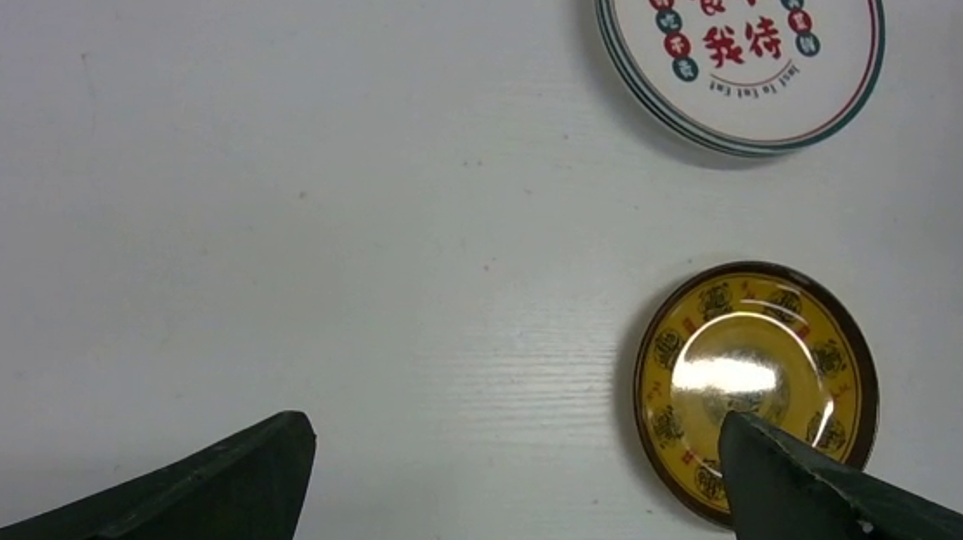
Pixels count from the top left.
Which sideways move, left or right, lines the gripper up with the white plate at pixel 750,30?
right
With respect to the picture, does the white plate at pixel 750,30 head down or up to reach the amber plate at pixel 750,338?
down
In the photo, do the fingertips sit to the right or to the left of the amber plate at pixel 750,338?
left
